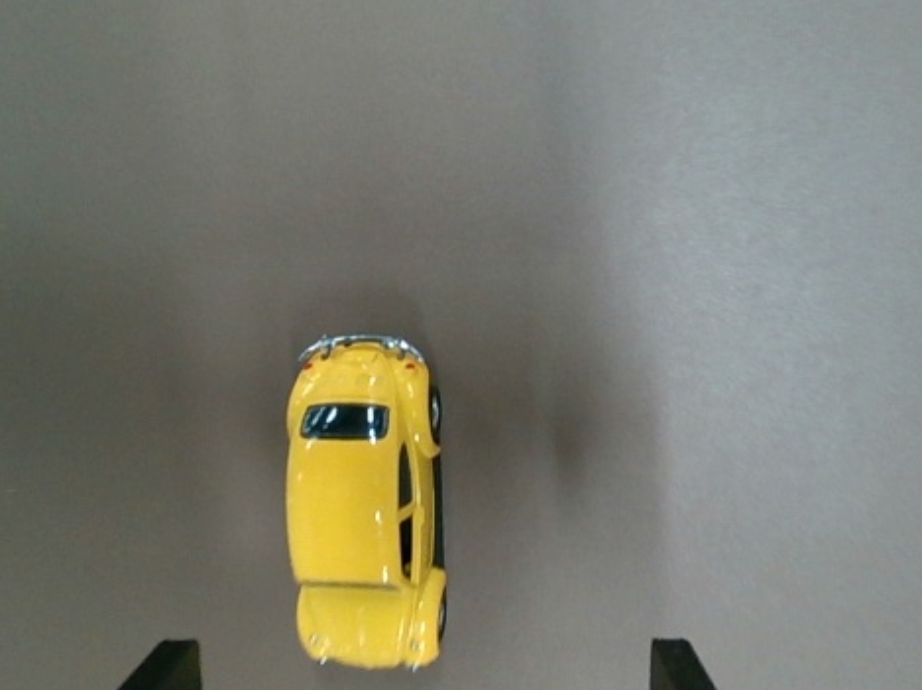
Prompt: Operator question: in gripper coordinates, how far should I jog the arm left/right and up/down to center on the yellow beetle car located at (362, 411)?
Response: left: 2.3 centimeters and up: 4.3 centimeters

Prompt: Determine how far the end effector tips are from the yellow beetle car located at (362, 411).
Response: 8.1 centimeters

